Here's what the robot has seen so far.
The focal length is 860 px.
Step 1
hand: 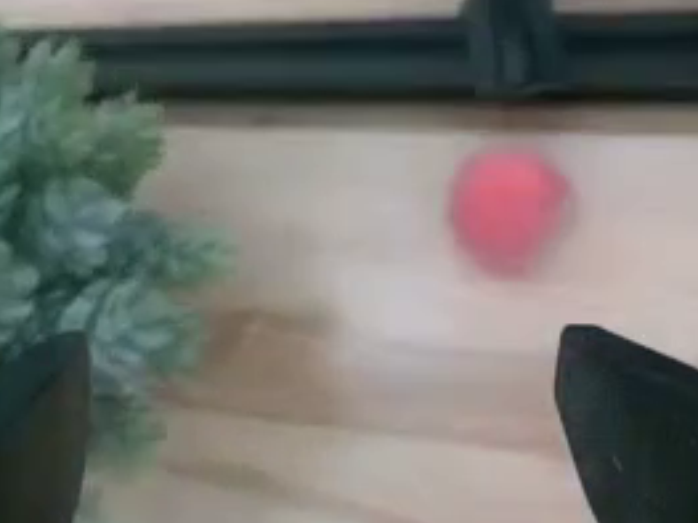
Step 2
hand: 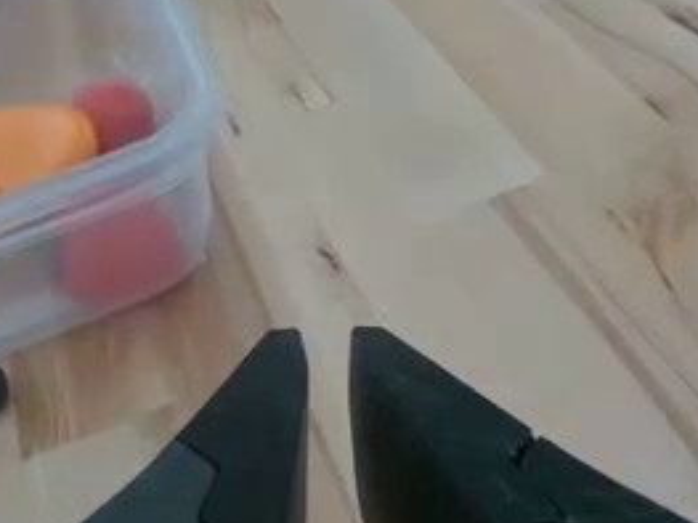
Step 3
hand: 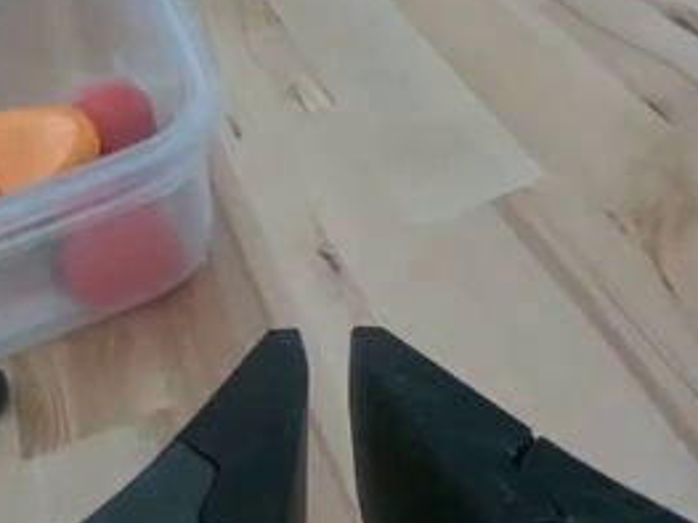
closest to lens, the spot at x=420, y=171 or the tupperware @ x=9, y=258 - The tupperware @ x=9, y=258.
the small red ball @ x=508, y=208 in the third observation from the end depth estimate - 0.225 meters.
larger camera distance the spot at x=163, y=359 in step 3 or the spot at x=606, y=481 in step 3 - The spot at x=163, y=359 in step 3.
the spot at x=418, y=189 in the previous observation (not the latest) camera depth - 0.280 meters.
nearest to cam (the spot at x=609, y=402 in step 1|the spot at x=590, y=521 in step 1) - The spot at x=609, y=402 in step 1.
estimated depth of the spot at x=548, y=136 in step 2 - 0.288 meters.
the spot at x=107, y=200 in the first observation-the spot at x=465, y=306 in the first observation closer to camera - The spot at x=107, y=200 in the first observation.
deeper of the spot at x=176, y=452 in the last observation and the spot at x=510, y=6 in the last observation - The spot at x=510, y=6 in the last observation.
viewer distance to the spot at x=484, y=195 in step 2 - 0.275 meters.
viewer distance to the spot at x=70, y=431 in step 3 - 0.237 meters.
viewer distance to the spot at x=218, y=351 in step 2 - 0.248 meters.
